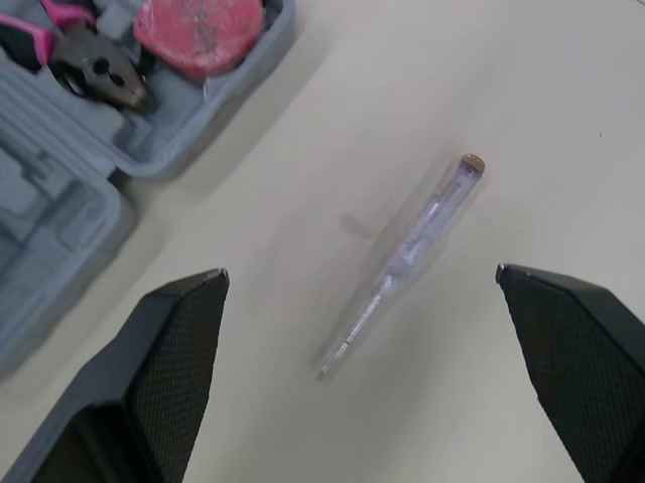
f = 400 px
the point at [256, 64] depth from viewpoint ... 19.1 cm
the point at [163, 76] range from camera ... 20.0 cm
the point at [343, 217] distance to camera ... 19.9 cm
